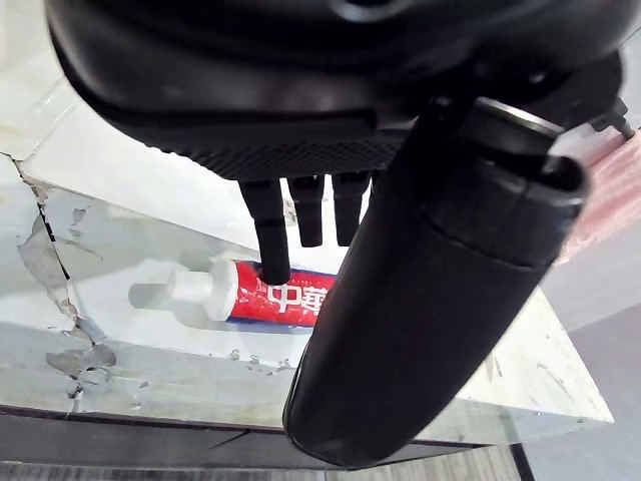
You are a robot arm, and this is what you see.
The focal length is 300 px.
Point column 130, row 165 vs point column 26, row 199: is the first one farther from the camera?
Yes.
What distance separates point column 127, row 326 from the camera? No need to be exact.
It's 17 cm away.
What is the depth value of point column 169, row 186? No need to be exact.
The depth is 25 cm.
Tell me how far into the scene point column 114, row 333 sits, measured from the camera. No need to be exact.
17 cm.
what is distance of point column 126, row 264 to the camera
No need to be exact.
Its depth is about 19 cm.
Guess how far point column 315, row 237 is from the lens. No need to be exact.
I'd say 16 cm.
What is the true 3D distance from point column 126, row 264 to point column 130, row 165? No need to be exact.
Looks like 9 cm.
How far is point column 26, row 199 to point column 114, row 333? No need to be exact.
They're about 10 cm apart.
